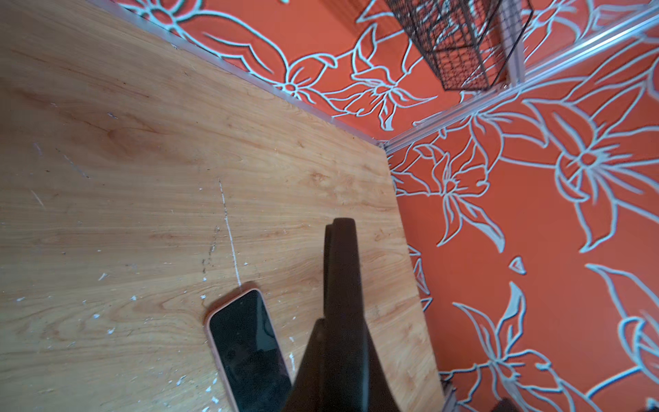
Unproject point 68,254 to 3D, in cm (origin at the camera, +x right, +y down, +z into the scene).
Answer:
(-23.6, 4.7, 20.5)

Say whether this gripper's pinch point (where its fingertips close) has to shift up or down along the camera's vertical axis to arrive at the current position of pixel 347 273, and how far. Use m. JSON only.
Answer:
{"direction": "up", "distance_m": 0.029}

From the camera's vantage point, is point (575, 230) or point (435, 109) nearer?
point (575, 230)

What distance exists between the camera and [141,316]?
22.9 centimetres

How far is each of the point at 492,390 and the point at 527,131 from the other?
66.2cm

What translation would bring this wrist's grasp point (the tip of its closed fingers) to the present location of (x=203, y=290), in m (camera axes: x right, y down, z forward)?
(-0.156, 0.052, 0.180)

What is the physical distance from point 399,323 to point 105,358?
0.534 metres

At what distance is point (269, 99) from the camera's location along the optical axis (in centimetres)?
44.7

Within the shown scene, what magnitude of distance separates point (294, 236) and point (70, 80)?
314 millimetres

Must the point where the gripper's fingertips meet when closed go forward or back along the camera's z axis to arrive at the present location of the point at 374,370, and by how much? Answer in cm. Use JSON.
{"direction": "back", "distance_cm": 2.8}

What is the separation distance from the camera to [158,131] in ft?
0.940

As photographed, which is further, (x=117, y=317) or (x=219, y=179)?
(x=219, y=179)

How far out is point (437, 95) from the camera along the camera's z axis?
64.2cm

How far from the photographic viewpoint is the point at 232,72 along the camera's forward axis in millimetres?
405

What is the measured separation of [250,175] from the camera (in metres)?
0.367

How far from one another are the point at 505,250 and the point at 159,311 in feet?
2.474

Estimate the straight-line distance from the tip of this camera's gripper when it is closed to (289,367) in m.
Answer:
0.297

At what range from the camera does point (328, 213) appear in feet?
1.598

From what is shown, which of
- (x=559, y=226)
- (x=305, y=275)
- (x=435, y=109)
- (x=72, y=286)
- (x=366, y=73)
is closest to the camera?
(x=72, y=286)

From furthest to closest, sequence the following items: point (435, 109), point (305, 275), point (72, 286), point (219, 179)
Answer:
point (435, 109), point (305, 275), point (219, 179), point (72, 286)

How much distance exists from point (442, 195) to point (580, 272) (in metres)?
0.349

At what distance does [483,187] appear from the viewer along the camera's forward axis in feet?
2.198

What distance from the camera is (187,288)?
0.864 ft

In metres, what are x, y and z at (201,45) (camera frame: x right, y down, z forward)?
(-0.220, -0.236, 0.381)

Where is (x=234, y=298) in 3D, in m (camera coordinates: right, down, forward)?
(-0.127, 0.119, 0.292)

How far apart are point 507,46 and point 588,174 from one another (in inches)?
13.32

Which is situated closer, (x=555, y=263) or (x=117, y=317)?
(x=117, y=317)
